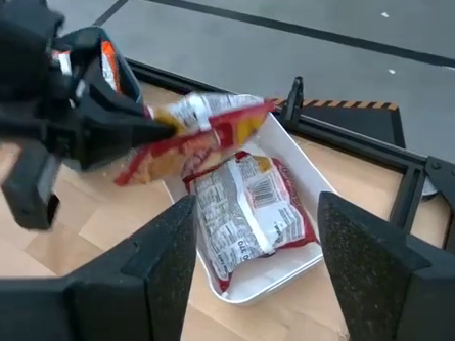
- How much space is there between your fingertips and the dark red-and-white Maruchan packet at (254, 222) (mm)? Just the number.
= 226
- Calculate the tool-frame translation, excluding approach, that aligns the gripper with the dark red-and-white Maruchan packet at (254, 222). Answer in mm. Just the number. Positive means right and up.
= (18, -122)
